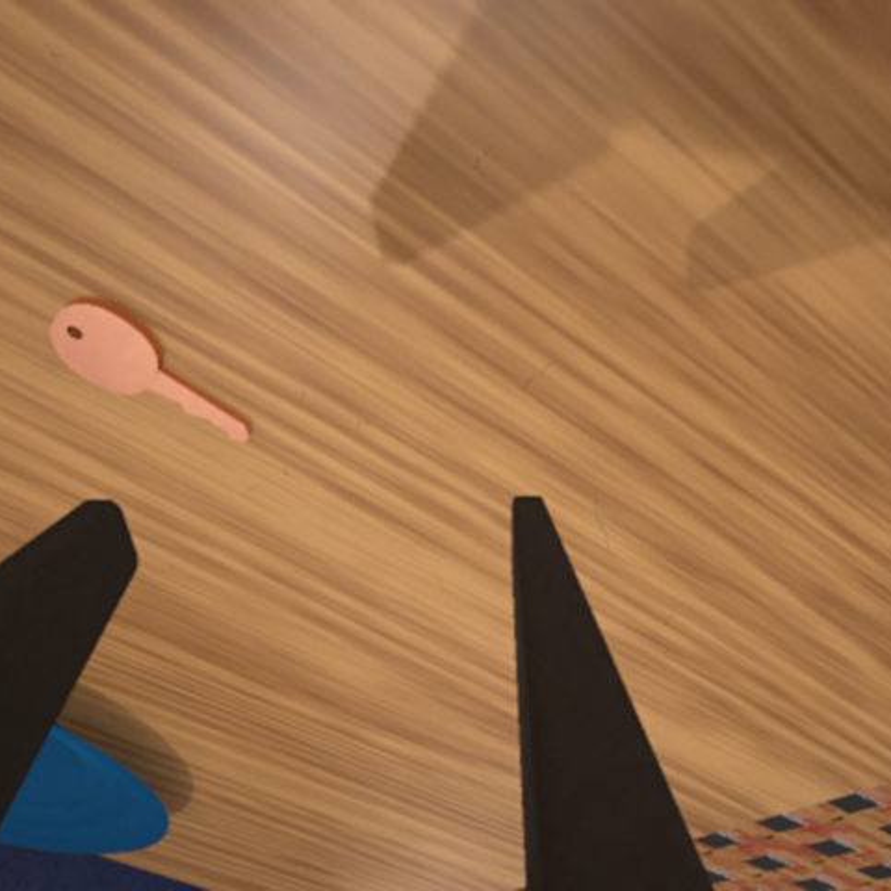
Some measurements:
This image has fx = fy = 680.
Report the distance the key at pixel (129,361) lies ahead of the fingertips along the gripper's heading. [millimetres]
76 mm ahead.
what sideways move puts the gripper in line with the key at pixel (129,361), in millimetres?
Roughly 65 mm to the left.
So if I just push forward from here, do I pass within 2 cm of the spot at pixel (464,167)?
nope
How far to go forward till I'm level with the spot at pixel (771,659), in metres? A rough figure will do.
Approximately 0.08 m.
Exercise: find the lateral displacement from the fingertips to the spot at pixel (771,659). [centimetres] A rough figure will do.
Roughly 13 cm to the right.
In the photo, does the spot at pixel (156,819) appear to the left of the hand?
yep
